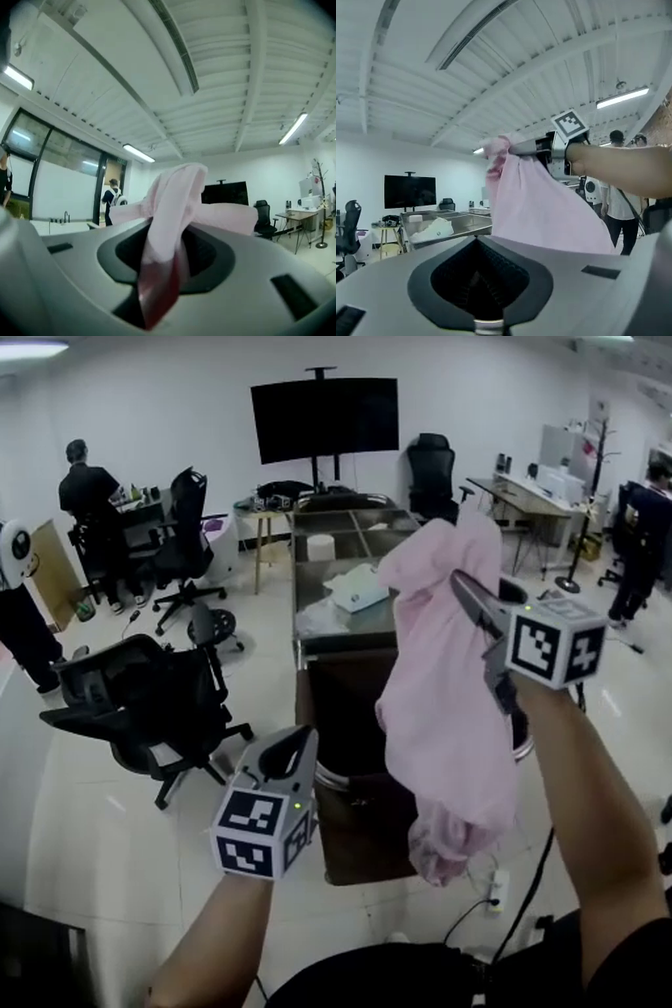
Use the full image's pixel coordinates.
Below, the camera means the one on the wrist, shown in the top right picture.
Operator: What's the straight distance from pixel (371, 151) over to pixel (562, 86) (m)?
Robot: 4.3
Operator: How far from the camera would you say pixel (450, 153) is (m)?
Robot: 3.7
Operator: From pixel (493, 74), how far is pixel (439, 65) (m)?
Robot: 0.9
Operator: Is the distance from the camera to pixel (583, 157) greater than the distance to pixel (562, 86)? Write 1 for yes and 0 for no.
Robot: 0
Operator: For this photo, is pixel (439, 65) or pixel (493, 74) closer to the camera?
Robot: pixel (439, 65)
